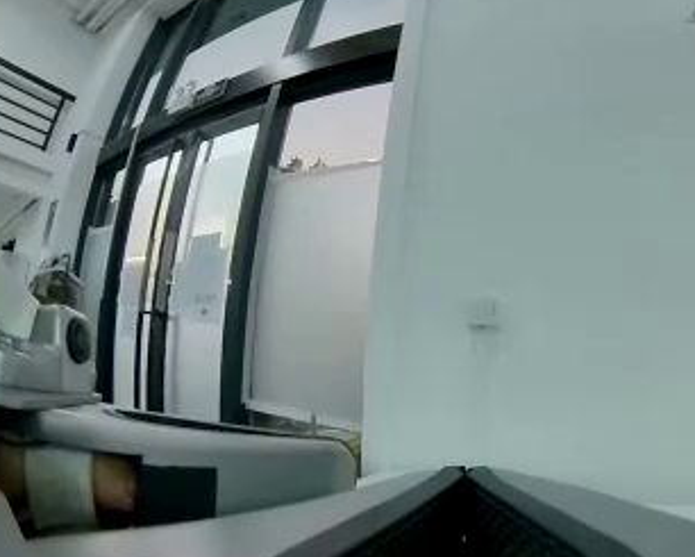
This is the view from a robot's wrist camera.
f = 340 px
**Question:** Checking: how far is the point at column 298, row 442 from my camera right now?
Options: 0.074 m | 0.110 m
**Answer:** 0.110 m

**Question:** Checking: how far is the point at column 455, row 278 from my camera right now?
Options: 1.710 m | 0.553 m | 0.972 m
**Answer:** 0.972 m

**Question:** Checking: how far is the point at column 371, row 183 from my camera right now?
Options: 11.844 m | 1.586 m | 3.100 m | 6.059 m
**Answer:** 1.586 m

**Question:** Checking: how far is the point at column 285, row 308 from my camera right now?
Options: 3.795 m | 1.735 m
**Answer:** 1.735 m

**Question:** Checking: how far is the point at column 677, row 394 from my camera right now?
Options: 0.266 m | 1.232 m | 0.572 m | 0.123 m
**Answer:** 0.572 m

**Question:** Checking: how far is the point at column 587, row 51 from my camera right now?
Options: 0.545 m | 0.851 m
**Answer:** 0.851 m

